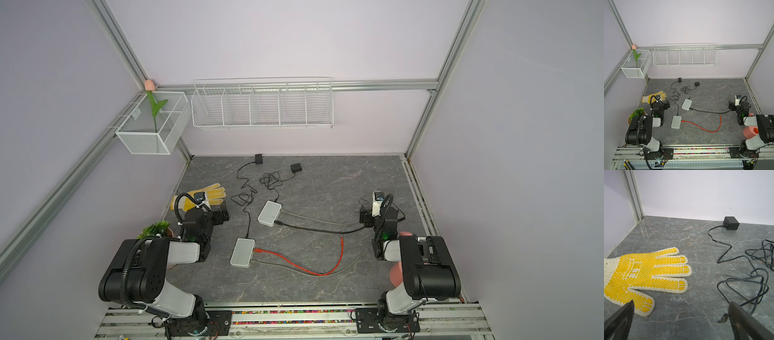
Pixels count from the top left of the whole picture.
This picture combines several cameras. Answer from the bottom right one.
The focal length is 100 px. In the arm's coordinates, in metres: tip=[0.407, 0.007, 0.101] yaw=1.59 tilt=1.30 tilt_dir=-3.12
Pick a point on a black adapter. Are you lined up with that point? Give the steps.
Black adapter: pixel (731, 223)
Where the gripper would land if lowered straight down: (678, 331)
Gap right in the image: about 0.184 m
Gap up in the image: about 0.273 m
Image right, in the arm's axes = (cos(yaw), sin(yaw)) = (cos(1.59), sin(1.59)) = (-0.019, 1.000)
Image up, in the arm's axes = (-sin(yaw), cos(yaw)) = (-1.000, -0.019)
Move = gap right * image right + gap up * image up = 0.184 * (-0.019, 1.000) + 0.273 * (-1.000, -0.019) = (-0.276, 0.179) m
Goal = tip + move = (0.407, 0.007) + (-0.276, 0.179) = (0.131, 0.186) m
Length of the move = sqrt((-0.276)^2 + 0.179^2) = 0.329 m
Lined up (within 0.02 m)? 0.329 >= 0.02, so no
